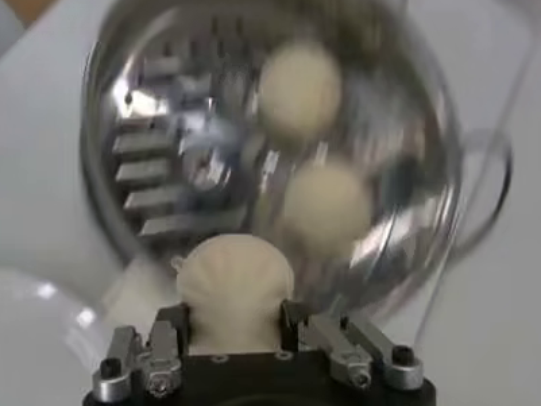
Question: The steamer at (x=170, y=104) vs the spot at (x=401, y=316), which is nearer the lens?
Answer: steamer at (x=170, y=104)

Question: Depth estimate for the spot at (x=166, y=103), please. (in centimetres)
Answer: 36.2

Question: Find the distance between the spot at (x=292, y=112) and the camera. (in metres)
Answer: 0.390

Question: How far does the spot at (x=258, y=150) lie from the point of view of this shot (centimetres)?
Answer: 38.5

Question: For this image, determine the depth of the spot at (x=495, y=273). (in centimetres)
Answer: 68.1

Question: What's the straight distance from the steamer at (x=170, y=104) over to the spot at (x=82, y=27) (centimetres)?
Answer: 23.1

